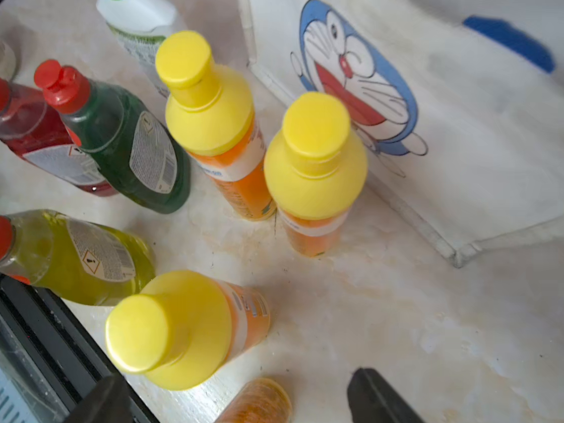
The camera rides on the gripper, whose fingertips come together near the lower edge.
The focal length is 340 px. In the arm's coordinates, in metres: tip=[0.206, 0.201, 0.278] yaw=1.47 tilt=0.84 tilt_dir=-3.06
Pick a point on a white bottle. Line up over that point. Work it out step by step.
White bottle: pixel (142, 16)
Spot straight below the gripper: (294, 352)
Offset right in the image ≈ -0.110 m
Offset up in the image ≈ 0.258 m
Image right, in the arm's axes = (cos(yaw), sin(yaw)) = (cos(1.47), sin(1.47)) = (0.101, 0.995)
Image up, in the arm's axes = (-sin(yaw), cos(yaw)) = (-0.995, 0.101)
Move = offset right · image right + offset up · image up = -0.110 · (0.101, 0.995) + 0.258 · (-0.995, 0.101) = (-0.268, -0.083) m
New position = tip + move = (0.206, 0.201) + (-0.268, -0.083) = (-0.062, 0.118) m
Distance to move = √((-0.268)² + (-0.083)²) = 0.281 m
Lined up already (within 0.02 m)? 0.281 ≥ 0.02, so no
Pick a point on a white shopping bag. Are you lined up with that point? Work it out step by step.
White shopping bag: pixel (501, 164)
Spot straight below the gripper: (294, 352)
Offset right in the image ≈ 0.133 m
Offset up in the image ≈ 0.102 m
Image right, in the arm's axes = (cos(yaw), sin(yaw)) = (cos(1.47), sin(1.47)) = (0.101, 0.995)
Image up, in the arm's axes = (-sin(yaw), cos(yaw)) = (-0.995, 0.101)
Move = offset right · image right + offset up · image up = 0.133 · (0.101, 0.995) + 0.102 · (-0.995, 0.101) = (-0.088, 0.143) m
New position = tip + move = (0.206, 0.201) + (-0.088, 0.143) = (0.118, 0.344) m
Distance to move = √((-0.088)² + 0.143²) = 0.168 m
Lined up (within 0.02 m)? 0.168 ≥ 0.02, so no
